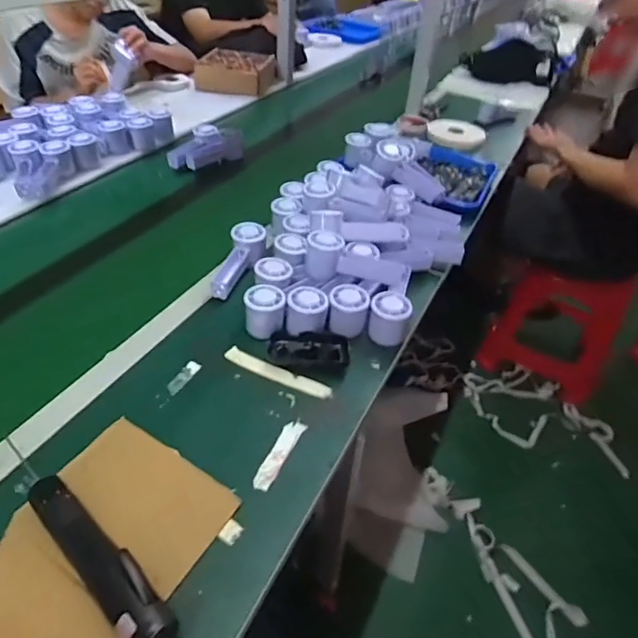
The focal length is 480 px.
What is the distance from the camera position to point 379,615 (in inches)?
43.74

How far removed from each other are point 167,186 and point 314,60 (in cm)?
87.1

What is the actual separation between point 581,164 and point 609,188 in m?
0.105

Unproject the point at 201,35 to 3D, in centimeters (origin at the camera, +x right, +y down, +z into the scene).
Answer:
(-44.4, -107.3, 175.7)

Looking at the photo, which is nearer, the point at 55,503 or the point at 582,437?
the point at 55,503

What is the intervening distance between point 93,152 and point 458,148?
895mm

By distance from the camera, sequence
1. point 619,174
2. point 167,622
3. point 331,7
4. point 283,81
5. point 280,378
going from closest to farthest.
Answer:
1. point 167,622
2. point 280,378
3. point 619,174
4. point 283,81
5. point 331,7

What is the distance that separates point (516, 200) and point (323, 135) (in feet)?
2.281

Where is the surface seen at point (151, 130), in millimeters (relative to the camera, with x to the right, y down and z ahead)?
(-389, -438, 1087)

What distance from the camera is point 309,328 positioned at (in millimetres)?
669

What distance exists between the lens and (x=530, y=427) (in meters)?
1.506

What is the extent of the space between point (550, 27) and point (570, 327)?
58.43 inches

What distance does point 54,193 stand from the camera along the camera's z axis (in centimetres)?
93.5

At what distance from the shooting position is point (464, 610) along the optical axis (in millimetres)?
1123

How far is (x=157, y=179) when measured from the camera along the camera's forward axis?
1070mm

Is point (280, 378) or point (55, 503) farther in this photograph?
point (280, 378)

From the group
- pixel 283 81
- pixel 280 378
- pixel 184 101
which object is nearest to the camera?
pixel 280 378

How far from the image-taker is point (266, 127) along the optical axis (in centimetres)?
166.9

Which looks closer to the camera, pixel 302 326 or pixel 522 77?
pixel 302 326

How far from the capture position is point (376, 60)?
1626 millimetres

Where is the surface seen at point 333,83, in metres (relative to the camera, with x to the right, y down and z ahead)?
(0.049, -0.812, 1.621)

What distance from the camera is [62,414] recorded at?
1.845ft

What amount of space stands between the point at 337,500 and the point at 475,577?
0.563 m
